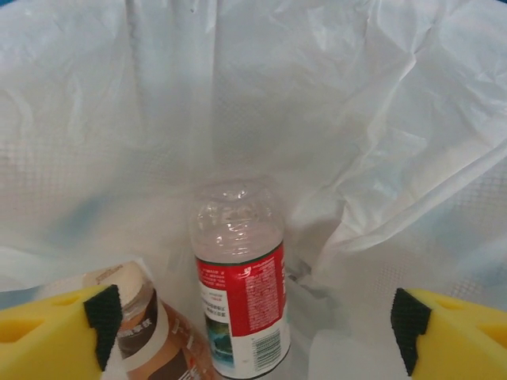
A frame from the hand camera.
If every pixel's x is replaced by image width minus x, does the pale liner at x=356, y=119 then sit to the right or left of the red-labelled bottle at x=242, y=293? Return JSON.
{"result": "left"}

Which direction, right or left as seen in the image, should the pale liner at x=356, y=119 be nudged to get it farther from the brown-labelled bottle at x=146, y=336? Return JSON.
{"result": "right"}

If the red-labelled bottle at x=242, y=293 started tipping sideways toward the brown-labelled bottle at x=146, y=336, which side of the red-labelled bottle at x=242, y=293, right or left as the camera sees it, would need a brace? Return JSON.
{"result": "left"}

